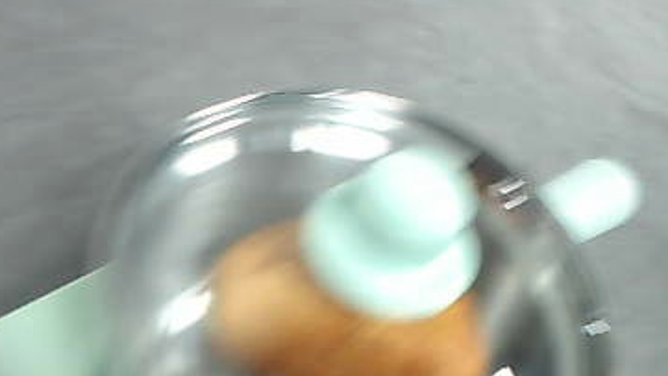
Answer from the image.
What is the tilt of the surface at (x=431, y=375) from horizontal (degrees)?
12°
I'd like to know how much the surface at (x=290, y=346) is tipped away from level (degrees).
21°
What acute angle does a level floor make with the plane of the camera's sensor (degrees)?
43°
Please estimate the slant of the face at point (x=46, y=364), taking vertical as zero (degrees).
89°
